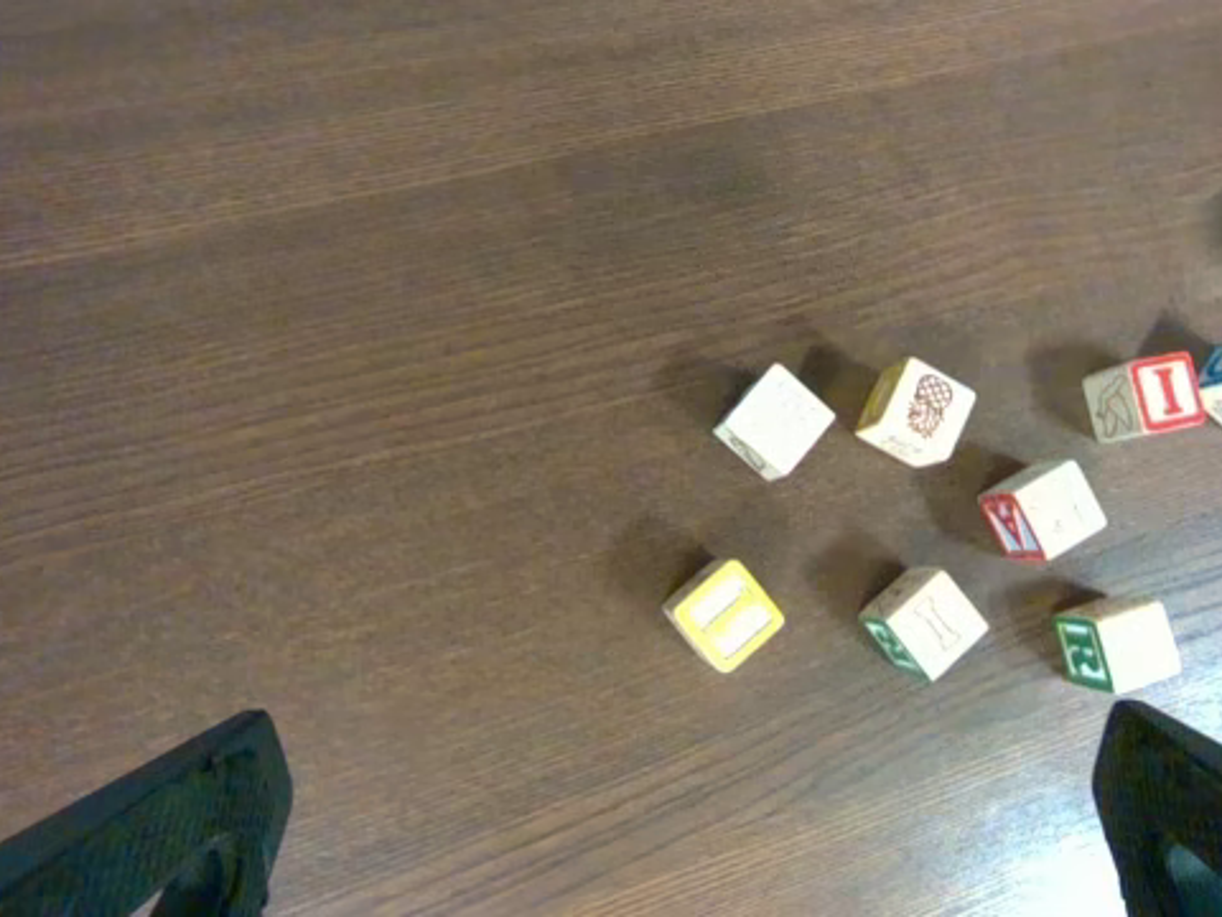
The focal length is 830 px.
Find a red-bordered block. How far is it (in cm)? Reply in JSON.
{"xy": [1162, 373], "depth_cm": 33.4}
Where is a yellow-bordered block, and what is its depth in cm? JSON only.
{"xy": [726, 615], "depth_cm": 29.2}
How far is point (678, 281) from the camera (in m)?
0.336
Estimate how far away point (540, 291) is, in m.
0.326
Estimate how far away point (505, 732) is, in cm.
30.4
